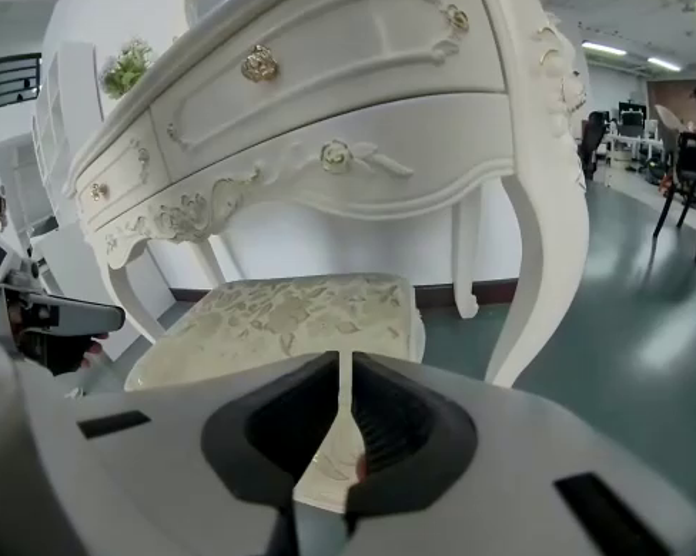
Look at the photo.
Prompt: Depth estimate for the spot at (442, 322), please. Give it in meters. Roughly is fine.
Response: About 0.70 m from the camera.

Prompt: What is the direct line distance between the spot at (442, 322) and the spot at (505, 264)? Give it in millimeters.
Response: approx 285 mm

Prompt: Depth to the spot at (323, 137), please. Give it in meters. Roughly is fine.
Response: 0.15 m or so.

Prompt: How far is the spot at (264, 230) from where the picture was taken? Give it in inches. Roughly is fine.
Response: Close to 30 in.

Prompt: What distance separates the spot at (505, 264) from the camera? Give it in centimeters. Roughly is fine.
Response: The spot at (505, 264) sits about 61 cm away.

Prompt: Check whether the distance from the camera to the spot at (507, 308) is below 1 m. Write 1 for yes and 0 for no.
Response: 1

